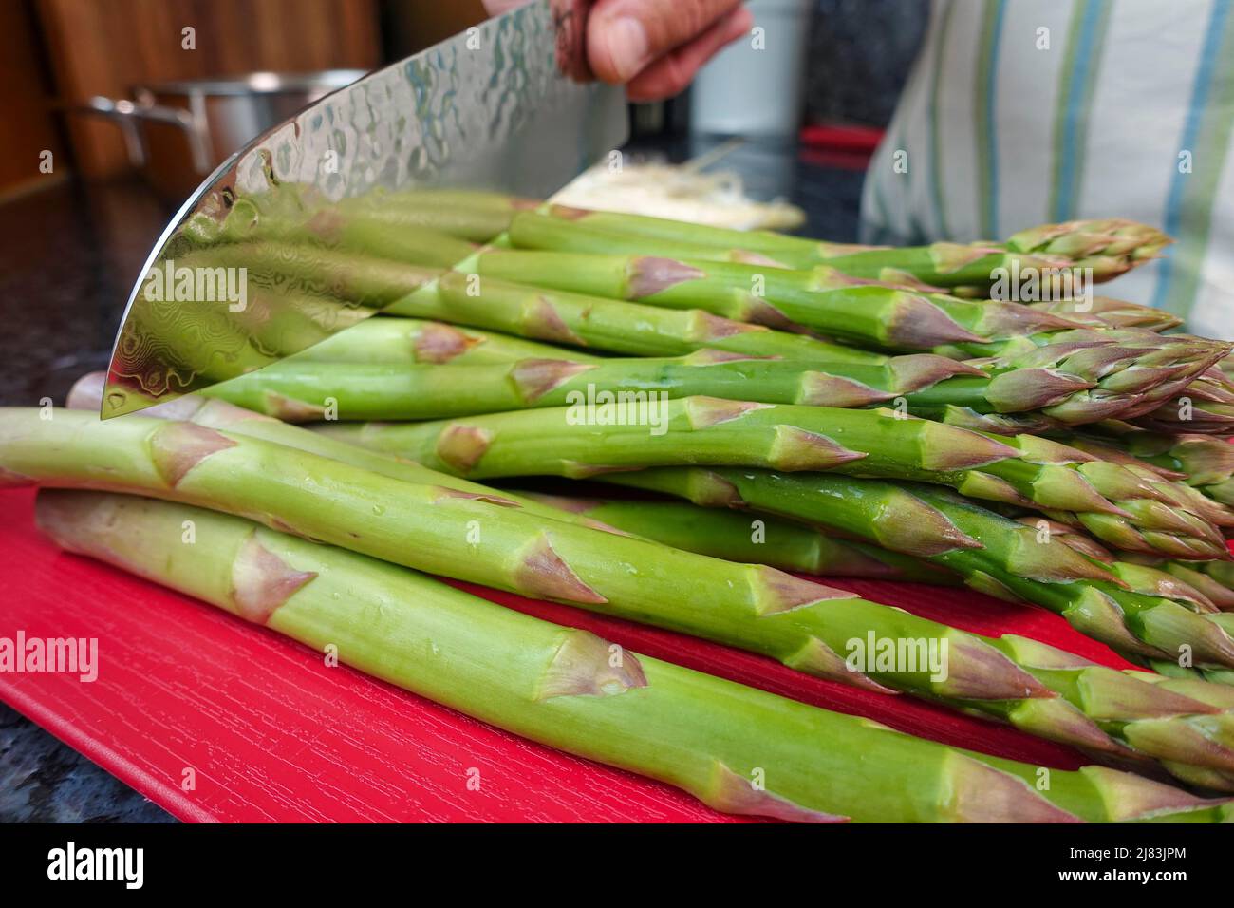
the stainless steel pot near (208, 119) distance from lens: 754mm.
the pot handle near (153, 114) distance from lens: 752mm.
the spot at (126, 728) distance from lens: 384mm.
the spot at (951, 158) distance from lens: 716mm.
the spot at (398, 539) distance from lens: 398mm.
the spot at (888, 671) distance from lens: 371mm.
